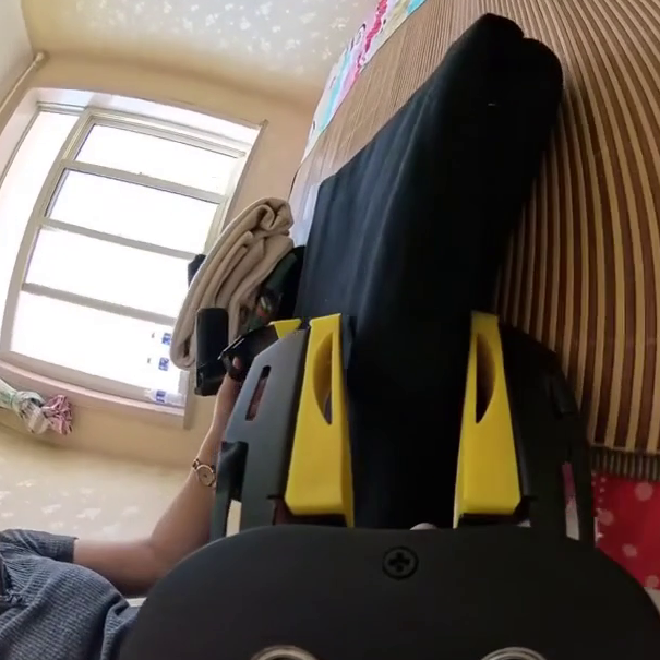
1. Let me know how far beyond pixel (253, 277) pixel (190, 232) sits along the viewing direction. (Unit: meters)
1.17 m
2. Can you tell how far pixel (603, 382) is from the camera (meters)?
0.08 m
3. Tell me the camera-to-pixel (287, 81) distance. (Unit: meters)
1.52 m
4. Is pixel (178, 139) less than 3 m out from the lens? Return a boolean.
true
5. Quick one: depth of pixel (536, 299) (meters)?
0.12 m
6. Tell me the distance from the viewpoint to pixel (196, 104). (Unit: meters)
1.58 m
